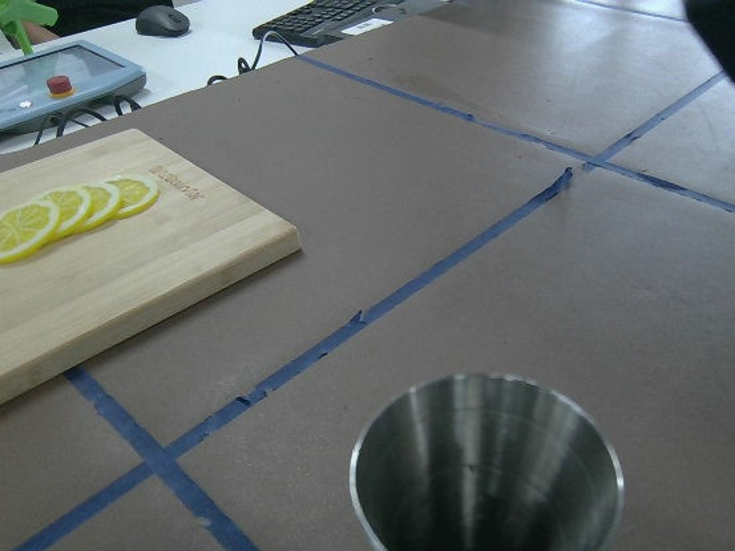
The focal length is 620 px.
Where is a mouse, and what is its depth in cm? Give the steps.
Position in the image: (161, 20)
Endpoints: (136, 21), (189, 21)
Apparent size = 189 - 136 = 53 px
Actual size ≈ 9.6 cm
Depth = focal length * actual size / apparent size = 620 * 9.6 / 53 = 112.3 cm
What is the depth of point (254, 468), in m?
0.29
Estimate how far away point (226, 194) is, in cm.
44.6
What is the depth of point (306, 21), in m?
1.09
